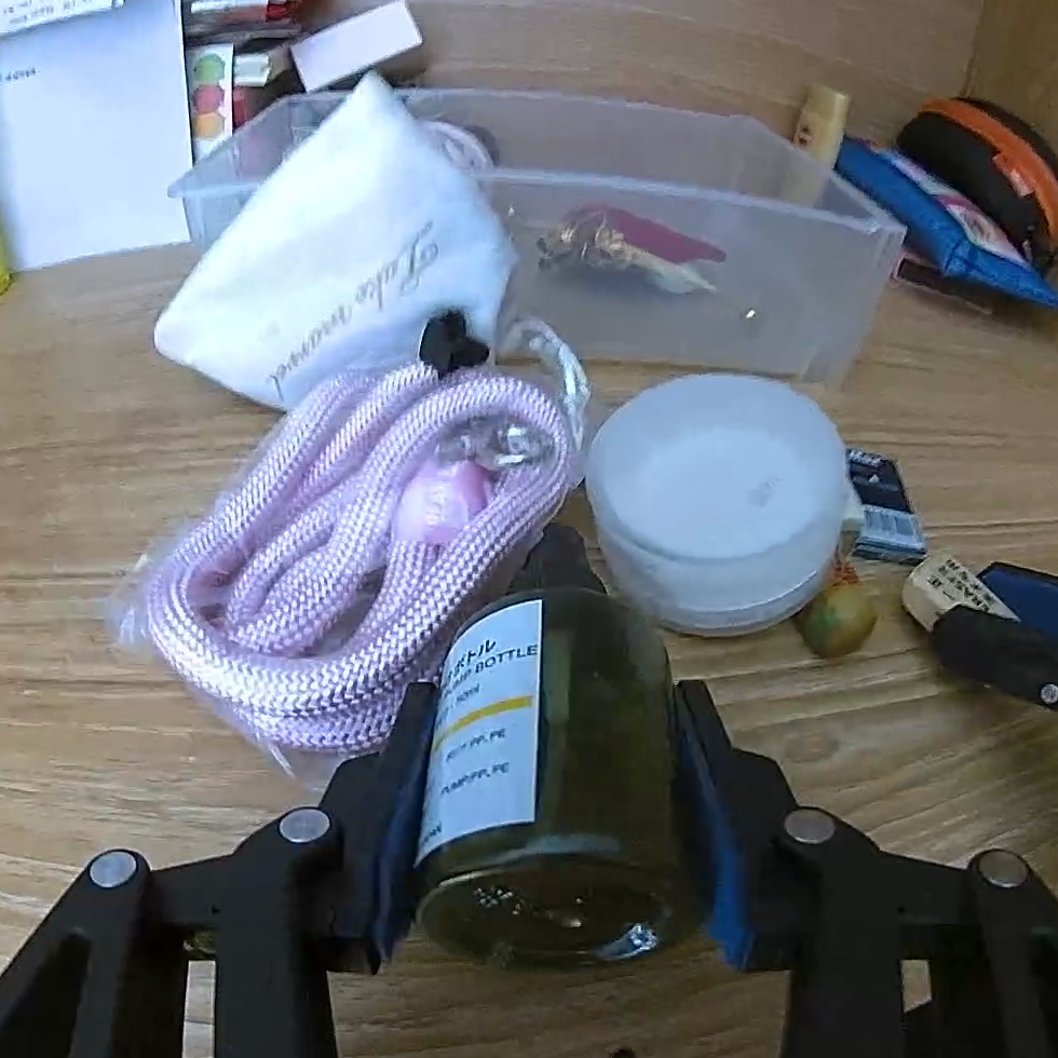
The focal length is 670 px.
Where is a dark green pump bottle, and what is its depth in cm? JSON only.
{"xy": [551, 851], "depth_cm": 6.9}
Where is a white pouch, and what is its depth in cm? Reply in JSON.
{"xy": [365, 236], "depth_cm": 15.4}
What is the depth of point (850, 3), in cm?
34.0
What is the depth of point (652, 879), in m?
0.07
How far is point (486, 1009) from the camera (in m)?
0.10
